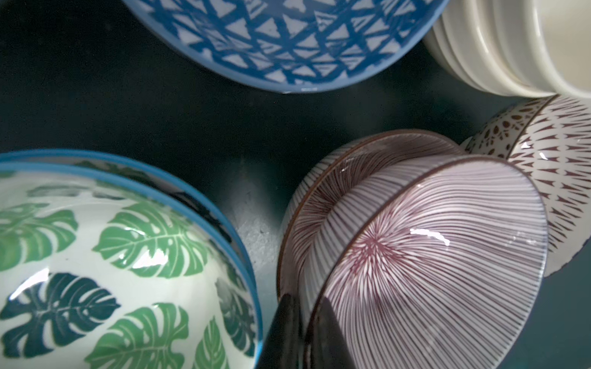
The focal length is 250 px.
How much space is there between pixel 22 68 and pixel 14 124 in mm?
23

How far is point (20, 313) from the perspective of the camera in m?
0.114

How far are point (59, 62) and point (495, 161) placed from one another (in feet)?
0.611

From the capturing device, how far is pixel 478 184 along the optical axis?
110 mm

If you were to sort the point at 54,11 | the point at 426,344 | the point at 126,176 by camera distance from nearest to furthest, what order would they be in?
the point at 126,176 < the point at 54,11 < the point at 426,344

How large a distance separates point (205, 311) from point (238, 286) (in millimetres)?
43

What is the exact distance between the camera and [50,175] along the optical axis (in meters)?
0.073

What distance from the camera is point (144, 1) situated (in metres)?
0.066

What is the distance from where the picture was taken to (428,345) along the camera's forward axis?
5.21 inches

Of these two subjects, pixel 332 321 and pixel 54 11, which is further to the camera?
pixel 54 11

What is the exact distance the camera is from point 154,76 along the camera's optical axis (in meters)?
0.123

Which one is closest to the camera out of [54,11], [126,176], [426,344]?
[126,176]

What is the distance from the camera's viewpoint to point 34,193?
3.52 inches

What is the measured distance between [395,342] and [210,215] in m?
0.115

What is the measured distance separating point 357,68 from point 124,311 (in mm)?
148

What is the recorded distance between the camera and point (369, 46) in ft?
0.288

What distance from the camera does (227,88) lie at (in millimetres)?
132

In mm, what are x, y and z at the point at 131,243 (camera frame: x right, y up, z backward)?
(-75, -25, -122)

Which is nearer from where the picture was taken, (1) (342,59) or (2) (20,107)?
(1) (342,59)

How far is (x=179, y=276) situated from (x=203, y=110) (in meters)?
0.078

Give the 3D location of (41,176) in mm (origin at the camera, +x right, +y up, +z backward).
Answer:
(-71, 2, -74)

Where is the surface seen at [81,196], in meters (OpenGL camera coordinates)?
(-0.084, -0.004, -0.105)

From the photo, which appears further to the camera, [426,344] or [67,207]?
[426,344]
